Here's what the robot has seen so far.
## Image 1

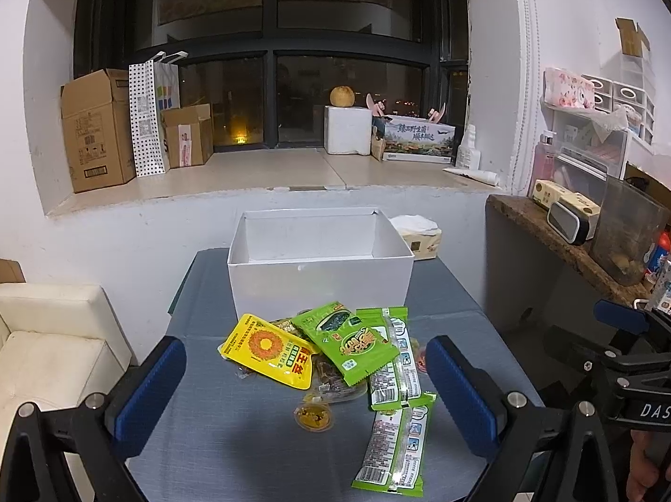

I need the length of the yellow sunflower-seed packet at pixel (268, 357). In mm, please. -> 125 mm
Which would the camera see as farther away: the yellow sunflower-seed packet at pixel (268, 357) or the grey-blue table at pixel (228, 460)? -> the yellow sunflower-seed packet
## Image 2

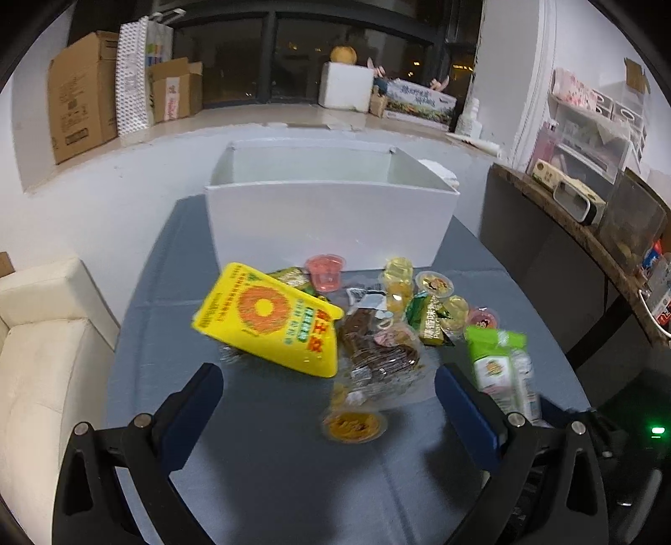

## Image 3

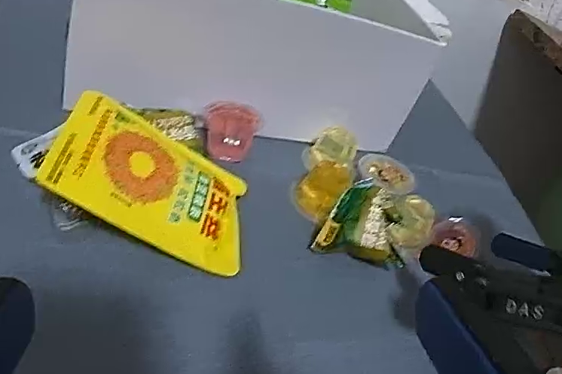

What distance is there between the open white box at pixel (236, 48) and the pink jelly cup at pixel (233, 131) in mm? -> 62 mm
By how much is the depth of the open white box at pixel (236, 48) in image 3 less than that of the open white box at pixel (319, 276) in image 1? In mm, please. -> 113 mm
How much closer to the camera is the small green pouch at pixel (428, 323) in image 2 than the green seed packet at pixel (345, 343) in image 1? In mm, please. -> 118 mm
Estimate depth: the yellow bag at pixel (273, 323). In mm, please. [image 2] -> 221 mm
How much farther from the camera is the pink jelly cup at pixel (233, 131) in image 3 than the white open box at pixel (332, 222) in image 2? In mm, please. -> 75 mm
